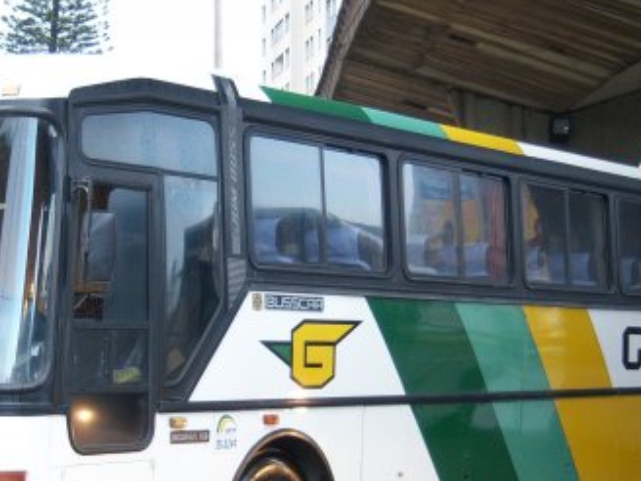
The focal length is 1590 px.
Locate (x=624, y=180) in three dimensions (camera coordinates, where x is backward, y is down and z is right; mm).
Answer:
(-13958, -513, 2630)

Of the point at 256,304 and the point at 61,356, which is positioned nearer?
the point at 61,356

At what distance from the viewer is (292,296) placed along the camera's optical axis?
9.80 meters

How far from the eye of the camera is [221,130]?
9422 mm

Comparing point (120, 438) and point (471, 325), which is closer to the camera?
point (120, 438)

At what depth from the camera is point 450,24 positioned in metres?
28.1

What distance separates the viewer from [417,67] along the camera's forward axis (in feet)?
106

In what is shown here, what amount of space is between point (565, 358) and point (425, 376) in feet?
6.85

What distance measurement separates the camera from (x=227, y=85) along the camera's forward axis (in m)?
9.58

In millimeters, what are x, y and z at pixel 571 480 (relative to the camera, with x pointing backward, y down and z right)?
(-12783, 1919, 2010)

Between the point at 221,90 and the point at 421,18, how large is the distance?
62.5 ft

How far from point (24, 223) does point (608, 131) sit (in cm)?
2533

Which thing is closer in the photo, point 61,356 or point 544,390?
point 61,356

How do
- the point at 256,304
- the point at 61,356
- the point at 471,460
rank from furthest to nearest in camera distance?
the point at 471,460
the point at 256,304
the point at 61,356

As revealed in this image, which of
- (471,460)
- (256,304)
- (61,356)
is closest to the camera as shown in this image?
(61,356)

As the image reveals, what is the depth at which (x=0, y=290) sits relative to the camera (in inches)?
316

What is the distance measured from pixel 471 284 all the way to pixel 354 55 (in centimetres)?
2115

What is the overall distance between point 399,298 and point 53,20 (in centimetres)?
3346

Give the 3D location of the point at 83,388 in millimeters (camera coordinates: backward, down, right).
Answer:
(-8160, 763, -1228)

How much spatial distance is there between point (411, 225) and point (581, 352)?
2650 millimetres

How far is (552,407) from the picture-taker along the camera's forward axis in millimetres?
12618

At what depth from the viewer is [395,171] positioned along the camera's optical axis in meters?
11.0

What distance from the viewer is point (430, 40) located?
29.7m
